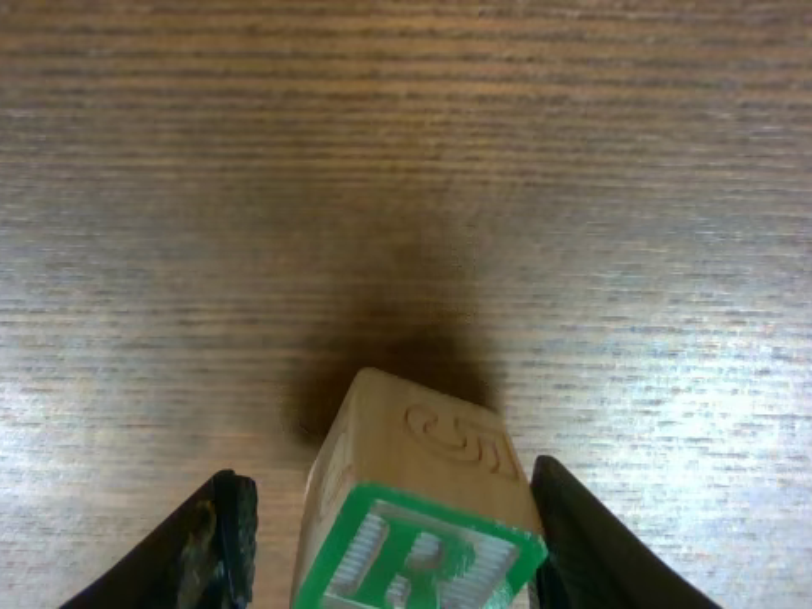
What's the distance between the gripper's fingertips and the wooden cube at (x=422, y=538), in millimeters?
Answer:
20
